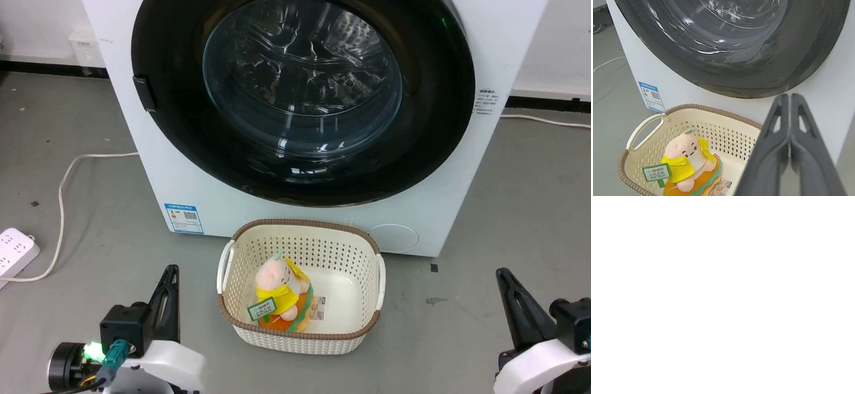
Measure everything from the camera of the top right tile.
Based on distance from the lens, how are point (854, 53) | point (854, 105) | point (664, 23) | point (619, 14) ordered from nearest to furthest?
point (854, 53) → point (854, 105) → point (664, 23) → point (619, 14)

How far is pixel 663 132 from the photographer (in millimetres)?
652

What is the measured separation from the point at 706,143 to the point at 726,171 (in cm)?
11.2

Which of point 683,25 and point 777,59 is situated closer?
point 777,59

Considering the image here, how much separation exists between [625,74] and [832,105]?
87.8 cm

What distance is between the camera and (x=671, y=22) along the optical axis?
0.55 metres

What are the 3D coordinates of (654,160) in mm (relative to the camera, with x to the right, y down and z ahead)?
(-158, 147, 632)

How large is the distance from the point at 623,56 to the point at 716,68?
81.7 cm

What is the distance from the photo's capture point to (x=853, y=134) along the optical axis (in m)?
0.72

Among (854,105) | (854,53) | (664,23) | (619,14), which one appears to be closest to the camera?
(854,53)

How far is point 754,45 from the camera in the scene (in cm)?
47.7

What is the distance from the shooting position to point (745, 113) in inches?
24.48

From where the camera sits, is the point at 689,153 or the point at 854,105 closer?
the point at 854,105

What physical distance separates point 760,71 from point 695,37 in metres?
0.18

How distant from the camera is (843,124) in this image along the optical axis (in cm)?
48.0

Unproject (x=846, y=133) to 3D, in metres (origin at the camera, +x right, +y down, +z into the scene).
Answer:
(0.262, 0.080, 0.492)

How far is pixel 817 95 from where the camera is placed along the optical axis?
1.538ft

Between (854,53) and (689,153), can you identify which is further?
(689,153)

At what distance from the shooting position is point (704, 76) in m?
0.55

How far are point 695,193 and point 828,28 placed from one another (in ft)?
1.50

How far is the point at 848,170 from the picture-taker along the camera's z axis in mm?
626

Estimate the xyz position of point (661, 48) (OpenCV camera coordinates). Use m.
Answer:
(-0.132, -0.109, 0.571)

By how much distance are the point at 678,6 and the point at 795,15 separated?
0.29 meters
